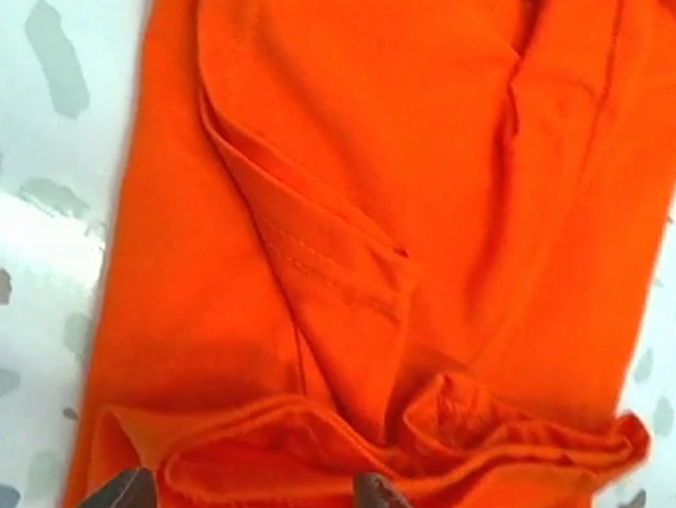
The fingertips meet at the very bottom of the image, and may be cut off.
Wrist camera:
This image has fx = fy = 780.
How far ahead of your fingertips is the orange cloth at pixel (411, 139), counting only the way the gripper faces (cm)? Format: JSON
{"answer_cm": 14.5}
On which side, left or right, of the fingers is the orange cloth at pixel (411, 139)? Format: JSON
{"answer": "right"}
